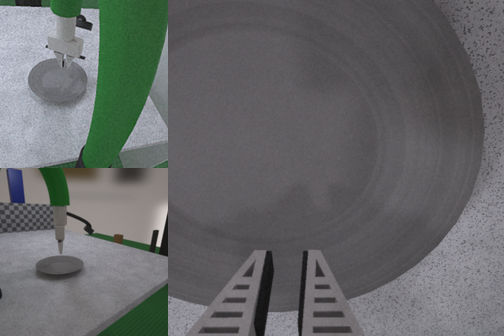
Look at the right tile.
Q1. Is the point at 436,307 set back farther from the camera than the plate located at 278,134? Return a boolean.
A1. true

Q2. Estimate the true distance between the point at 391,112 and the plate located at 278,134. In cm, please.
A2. about 5.7 centimetres

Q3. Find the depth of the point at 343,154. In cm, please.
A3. about 20.5 centimetres

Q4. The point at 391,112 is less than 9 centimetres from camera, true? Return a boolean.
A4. false

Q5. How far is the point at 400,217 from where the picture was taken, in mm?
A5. about 220 millimetres

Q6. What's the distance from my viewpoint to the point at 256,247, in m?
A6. about 0.241 metres

